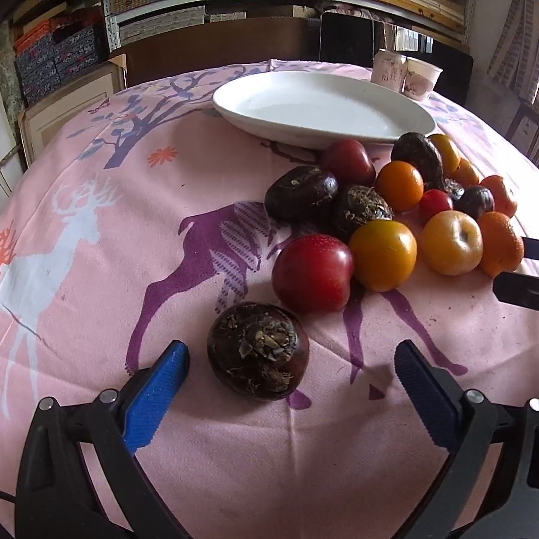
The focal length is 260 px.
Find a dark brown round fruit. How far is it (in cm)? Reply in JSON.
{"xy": [256, 343], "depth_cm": 8.9}
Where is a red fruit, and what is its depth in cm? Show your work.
Pixel: (311, 274)
Edges: (306, 313), (318, 234)
Size in the image = √((318 - 306)² + (313 - 234)²) = 80 px
Actual size ≈ 3.4 cm
Depth = focal length · actual size / size in the image = 260 · 3.4 / 80 = 11.1 cm
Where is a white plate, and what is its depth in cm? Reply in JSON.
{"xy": [304, 109], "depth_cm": 26.1}
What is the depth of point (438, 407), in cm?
6.5
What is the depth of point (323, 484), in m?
0.08
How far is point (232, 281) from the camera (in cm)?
13.7
